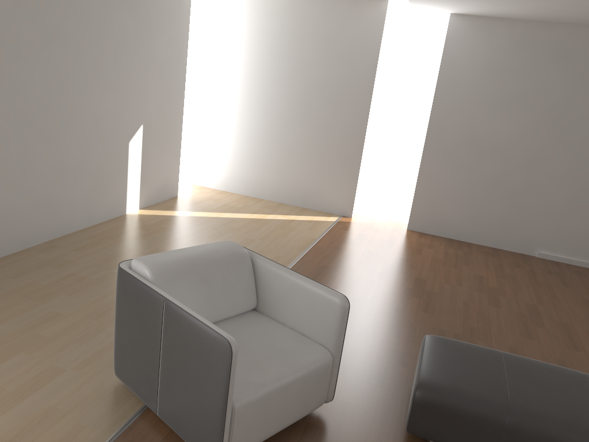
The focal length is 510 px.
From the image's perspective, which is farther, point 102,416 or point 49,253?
point 49,253

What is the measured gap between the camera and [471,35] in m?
5.60

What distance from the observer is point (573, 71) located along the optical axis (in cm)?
538

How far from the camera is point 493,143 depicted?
578cm

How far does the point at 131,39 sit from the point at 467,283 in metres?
3.95

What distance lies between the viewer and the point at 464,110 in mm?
5794

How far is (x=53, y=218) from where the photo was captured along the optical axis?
174 inches

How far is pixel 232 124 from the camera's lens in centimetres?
671

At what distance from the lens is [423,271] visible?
4.91 m

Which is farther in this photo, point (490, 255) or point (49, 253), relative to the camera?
point (490, 255)

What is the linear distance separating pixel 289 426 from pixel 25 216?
288cm

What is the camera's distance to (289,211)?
21.0ft

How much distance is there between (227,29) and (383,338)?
4590 mm

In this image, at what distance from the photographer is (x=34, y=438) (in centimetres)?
222

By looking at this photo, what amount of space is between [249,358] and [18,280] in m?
2.18

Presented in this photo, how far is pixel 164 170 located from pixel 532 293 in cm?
414

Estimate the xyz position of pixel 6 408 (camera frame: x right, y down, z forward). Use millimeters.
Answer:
(-1340, 874, 2374)

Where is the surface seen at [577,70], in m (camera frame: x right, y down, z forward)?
(2.98, -1.58, 5.36)

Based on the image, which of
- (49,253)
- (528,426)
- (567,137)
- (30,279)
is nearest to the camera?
(528,426)

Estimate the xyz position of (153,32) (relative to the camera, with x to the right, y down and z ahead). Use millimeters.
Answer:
(-1442, -1931, 5229)

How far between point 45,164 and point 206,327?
289 centimetres

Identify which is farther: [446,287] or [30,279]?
[446,287]

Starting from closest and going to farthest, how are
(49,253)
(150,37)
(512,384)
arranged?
(512,384) → (49,253) → (150,37)
